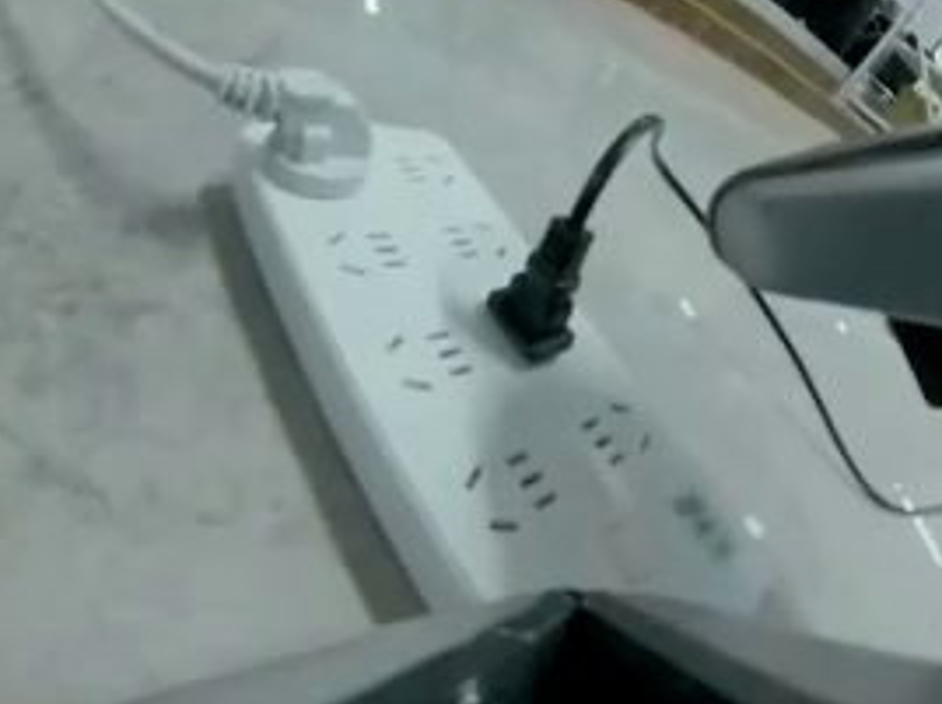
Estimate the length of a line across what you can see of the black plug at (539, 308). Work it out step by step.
True span: about 3.6 cm
Edge pixels: (512, 342), (589, 247)
Span in the image = sqrt((589 - 512)^2 + (342 - 247)^2) = 122 px
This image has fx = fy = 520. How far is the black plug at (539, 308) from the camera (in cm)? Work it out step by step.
Distance from the camera = focal length * true span / span in the image = 520 * 3.6 / 122 = 15.3 cm
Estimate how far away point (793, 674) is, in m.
0.07
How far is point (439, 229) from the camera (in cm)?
17.7
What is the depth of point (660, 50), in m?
0.94
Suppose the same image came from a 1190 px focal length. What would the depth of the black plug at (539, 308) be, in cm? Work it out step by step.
Distance from the camera = focal length * true span / span in the image = 1190 * 3.6 / 122 = 35.1 cm
